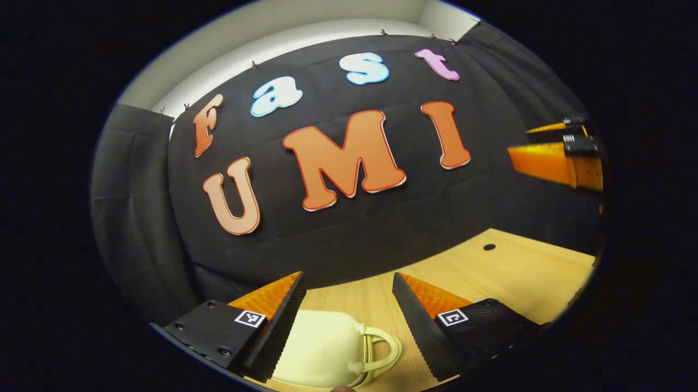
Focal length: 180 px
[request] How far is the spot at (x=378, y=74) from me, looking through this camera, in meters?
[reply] approximately 0.501 m
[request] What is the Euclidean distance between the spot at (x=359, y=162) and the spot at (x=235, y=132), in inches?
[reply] approximately 19.2 in
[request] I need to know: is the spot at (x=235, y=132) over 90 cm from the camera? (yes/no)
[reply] no
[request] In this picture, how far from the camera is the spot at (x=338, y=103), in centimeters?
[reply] approximately 51.4 cm
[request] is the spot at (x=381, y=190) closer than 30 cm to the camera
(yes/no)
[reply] no
